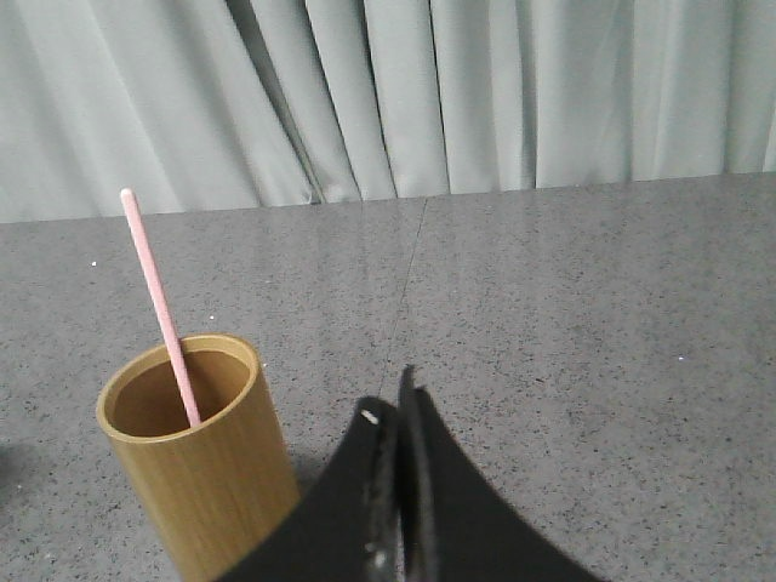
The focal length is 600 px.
- Before grasping the bamboo cylinder, what lateral and vertical alignment move is needed?
- left by 8.6 cm, down by 12.3 cm
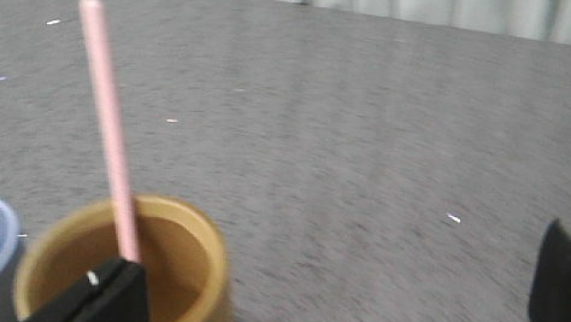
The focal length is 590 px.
- Before grasping the pale pink chopstick, what lateral and vertical alignment move is needed?
- left by 10.0 cm, up by 3.3 cm
